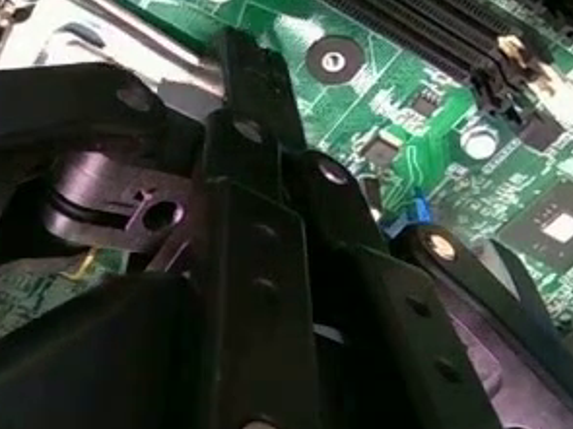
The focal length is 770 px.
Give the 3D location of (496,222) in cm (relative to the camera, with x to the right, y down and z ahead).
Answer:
(5.0, 0.1, 19.5)

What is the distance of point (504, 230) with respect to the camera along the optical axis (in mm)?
195

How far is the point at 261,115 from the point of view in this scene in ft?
0.43

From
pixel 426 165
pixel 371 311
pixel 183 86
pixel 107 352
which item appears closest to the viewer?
pixel 107 352

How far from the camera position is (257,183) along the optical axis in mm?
108

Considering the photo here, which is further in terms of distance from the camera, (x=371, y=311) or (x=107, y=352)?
(x=371, y=311)

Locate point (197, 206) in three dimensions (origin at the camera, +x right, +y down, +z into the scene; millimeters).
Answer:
(-12, -1, 101)

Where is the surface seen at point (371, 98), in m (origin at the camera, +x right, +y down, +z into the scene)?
(0.019, -0.026, 0.172)

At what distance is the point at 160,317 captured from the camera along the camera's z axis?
83 mm

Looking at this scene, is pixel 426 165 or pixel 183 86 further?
pixel 426 165

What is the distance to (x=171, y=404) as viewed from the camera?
0.237 feet

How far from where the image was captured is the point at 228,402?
69mm

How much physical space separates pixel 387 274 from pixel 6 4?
4.02 inches

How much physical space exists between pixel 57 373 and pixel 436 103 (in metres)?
0.12

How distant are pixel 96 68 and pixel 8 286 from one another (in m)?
0.12

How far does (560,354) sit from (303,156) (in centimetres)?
4.7

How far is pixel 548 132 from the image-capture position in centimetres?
15.6

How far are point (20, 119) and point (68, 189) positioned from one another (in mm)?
19

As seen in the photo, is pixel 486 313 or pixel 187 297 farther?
pixel 486 313

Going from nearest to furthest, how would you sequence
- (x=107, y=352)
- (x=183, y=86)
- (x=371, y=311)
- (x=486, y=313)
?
(x=107, y=352)
(x=371, y=311)
(x=486, y=313)
(x=183, y=86)

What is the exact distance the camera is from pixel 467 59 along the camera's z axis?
6.26 inches

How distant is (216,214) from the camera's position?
9.4 cm

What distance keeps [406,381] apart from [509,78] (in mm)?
85
